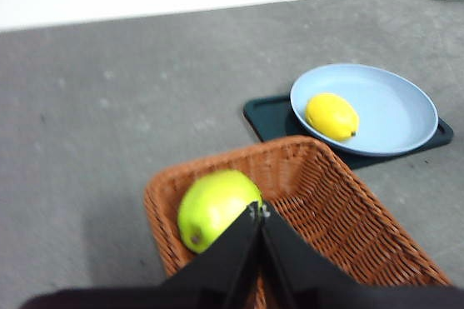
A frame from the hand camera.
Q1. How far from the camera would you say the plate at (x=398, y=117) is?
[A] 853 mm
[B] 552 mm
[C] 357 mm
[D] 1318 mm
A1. B

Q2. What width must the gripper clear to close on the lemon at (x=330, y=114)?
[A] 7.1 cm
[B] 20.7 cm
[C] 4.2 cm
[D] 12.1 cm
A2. A

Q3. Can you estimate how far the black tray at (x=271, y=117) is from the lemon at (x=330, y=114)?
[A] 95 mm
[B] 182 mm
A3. A

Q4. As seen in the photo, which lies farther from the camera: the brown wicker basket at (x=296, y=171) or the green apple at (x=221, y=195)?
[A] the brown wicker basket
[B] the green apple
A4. A

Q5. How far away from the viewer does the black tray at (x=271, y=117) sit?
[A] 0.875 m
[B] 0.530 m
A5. B

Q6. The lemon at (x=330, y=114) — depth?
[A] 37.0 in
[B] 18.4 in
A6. B

